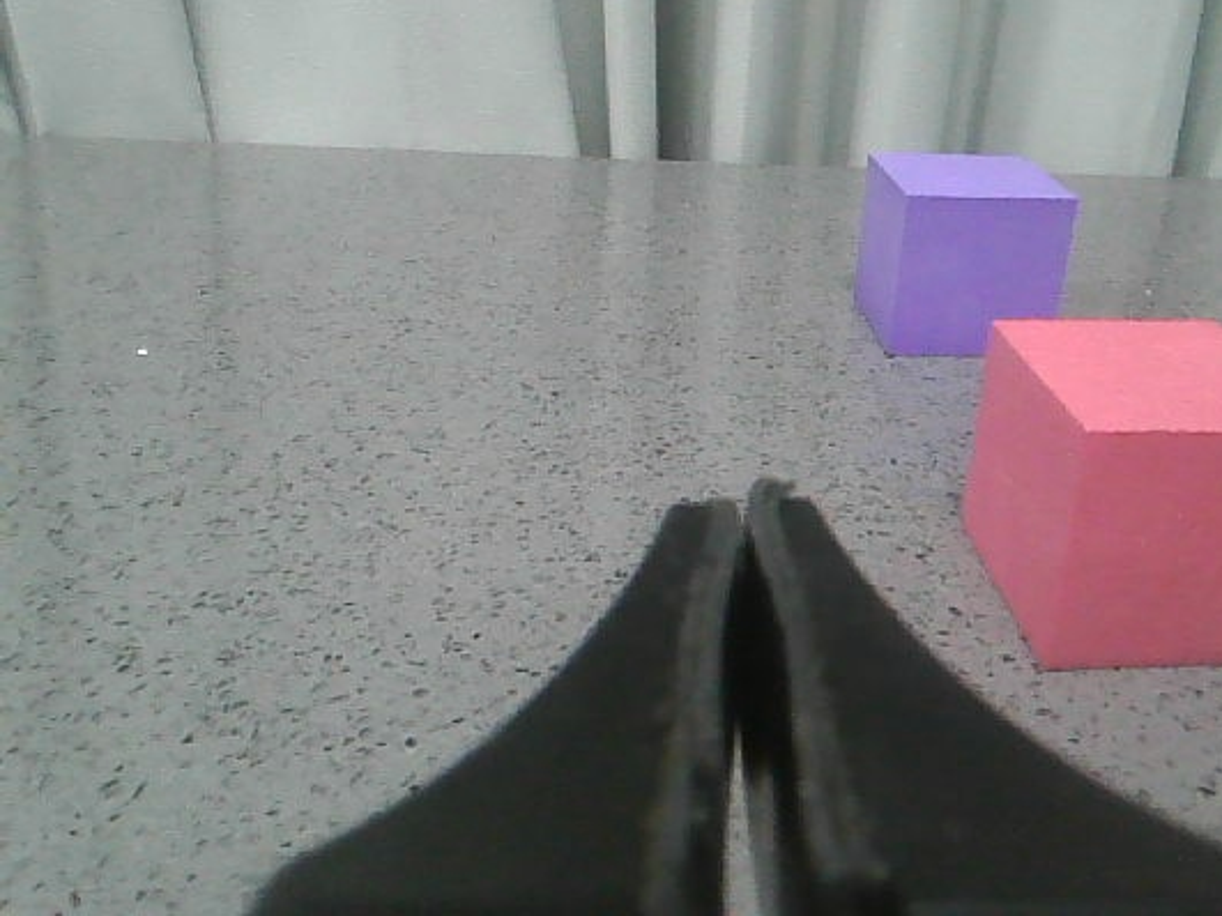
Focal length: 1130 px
1. If the photo is rotated 90 degrees clockwise, which ends up farther left: the purple cube at pixel [963, 235] or the pinkish-red cube at pixel [1158, 479]?
the pinkish-red cube
2. Which of the purple cube at pixel [963, 235] or the pinkish-red cube at pixel [1158, 479] survives longer if the picture is cropped downward from its top?
the pinkish-red cube
3. Would the horizontal pixel coordinate of the centre be larger than that of the pinkish-red cube at pixel [1158, 479]?
no
